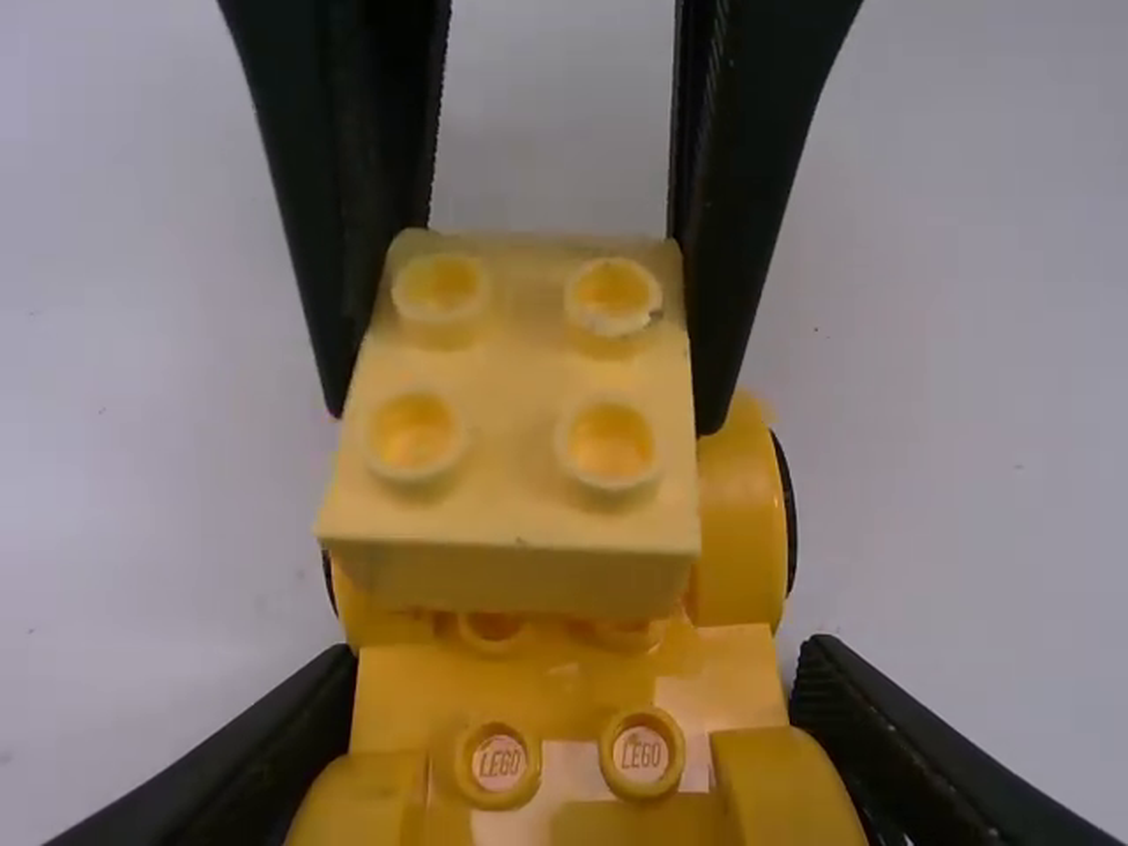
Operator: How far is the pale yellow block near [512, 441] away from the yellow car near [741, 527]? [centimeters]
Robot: about 3.4 cm
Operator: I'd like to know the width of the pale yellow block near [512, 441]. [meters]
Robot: about 0.033 m
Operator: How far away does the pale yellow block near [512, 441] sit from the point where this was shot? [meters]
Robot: about 0.064 m
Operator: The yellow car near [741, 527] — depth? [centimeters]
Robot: about 8.3 cm
